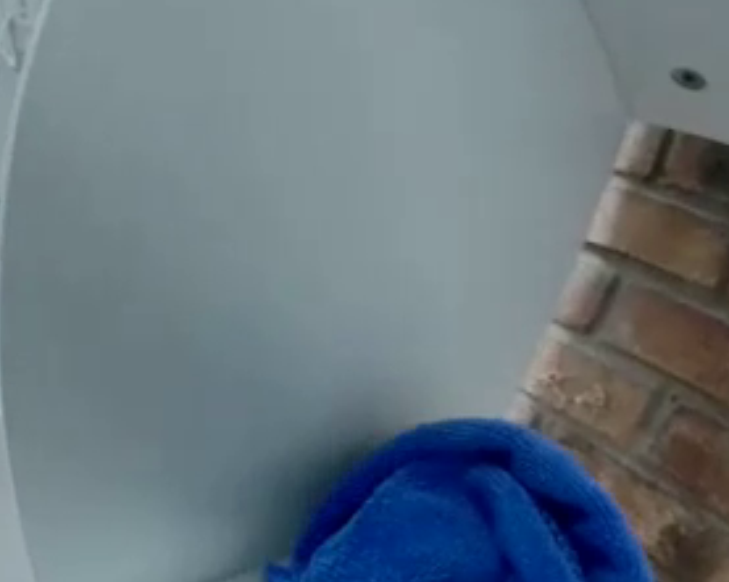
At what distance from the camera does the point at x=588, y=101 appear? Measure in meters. 0.163
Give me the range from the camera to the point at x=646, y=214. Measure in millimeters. 255
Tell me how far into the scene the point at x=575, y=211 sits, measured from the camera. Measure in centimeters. 19.1
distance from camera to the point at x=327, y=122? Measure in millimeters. 92
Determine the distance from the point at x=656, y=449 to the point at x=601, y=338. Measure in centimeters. 8.8
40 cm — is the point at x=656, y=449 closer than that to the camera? yes
